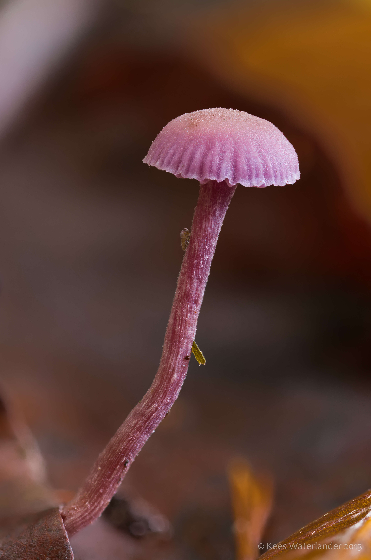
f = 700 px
**Question:** What's the overall length of the mushroom stem at <167, 368>, in meters? Round it. Digits only.
**Answer:** 0.04

**Question:** I want to know how far the mushroom stem at <167, 368> is from the pink mushroom cap at <225, 149>. Use meters. Round it. Digits only.
**Answer:** 0.03

